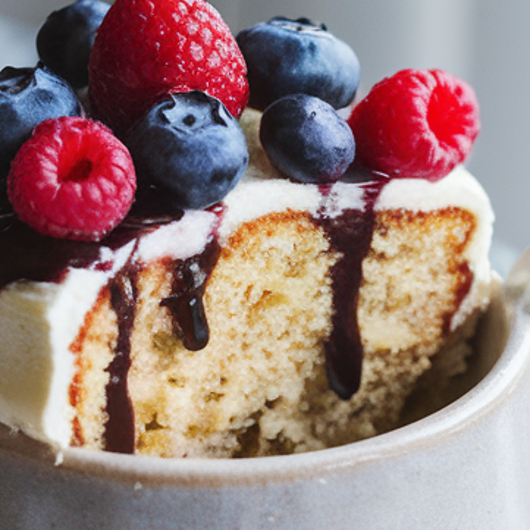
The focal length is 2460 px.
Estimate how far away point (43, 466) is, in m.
0.344
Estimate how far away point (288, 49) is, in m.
0.374
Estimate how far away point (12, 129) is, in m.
0.354
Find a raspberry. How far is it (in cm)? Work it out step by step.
Position in the image: (163, 53)
Endpoints: (90, 63), (235, 43)
Span in the image = √((235 − 90)² + (63 − 43)²) = 146 px
Real span ≈ 2.1 cm
Distance = focal length × real span / span in the image = 2460 × 2.1 / 146 = 35.4 cm
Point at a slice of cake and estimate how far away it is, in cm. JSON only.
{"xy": [198, 242], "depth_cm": 35.6}
